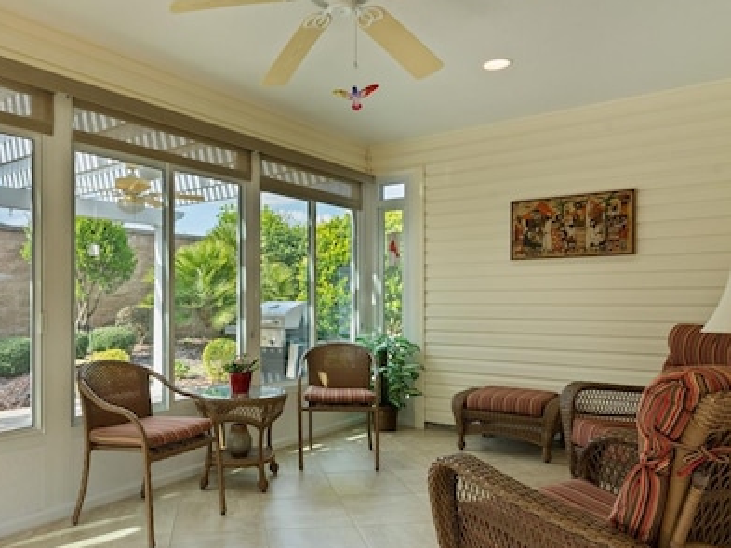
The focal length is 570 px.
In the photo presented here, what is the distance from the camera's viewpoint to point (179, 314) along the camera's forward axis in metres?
4.01

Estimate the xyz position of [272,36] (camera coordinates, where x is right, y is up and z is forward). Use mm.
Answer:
(-564, 1389, 3414)

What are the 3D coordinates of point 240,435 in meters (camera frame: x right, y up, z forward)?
(-0.87, -1.13, 3.80)

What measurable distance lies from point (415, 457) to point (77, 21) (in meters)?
3.80

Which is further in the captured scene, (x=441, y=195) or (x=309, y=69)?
(x=441, y=195)

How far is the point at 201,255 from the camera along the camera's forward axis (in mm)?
4234

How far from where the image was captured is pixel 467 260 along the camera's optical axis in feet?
18.2

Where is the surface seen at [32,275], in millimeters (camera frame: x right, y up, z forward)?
(-1924, -6, 3061)

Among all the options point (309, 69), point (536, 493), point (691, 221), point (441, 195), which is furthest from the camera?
point (441, 195)

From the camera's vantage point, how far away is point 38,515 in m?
2.89

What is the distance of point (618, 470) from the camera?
2384 millimetres

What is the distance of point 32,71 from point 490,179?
384 centimetres

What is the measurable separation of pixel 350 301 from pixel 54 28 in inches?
144

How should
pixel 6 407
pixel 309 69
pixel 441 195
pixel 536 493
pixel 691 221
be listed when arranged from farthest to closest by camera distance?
pixel 441 195 → pixel 691 221 → pixel 309 69 → pixel 6 407 → pixel 536 493

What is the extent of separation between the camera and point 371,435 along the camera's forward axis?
5.04 m

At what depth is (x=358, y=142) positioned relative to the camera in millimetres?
5865

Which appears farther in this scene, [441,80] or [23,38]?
[441,80]

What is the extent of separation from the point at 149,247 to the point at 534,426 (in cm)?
320

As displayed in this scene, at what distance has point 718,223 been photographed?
4.60 metres

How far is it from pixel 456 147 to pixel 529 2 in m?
2.38

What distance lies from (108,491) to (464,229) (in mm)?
3830

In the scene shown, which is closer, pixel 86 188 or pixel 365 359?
pixel 86 188

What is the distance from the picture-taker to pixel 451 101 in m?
4.79
